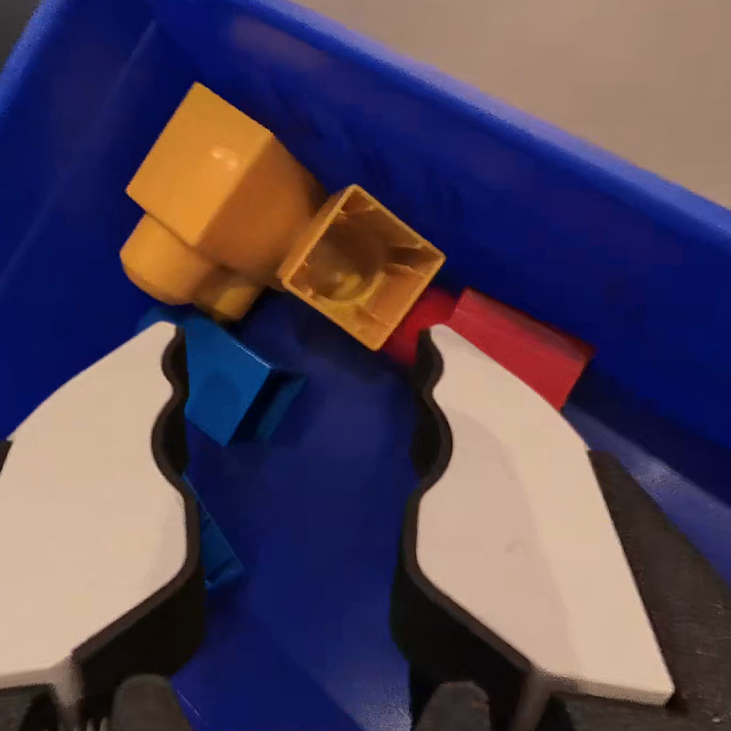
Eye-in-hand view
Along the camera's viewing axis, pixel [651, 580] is 0.076 m out.
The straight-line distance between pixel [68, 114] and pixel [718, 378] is 0.171 m.
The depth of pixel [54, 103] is 0.150 m.
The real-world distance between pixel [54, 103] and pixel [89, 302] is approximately 0.066 m.
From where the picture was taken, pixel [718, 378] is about 0.140 m away.
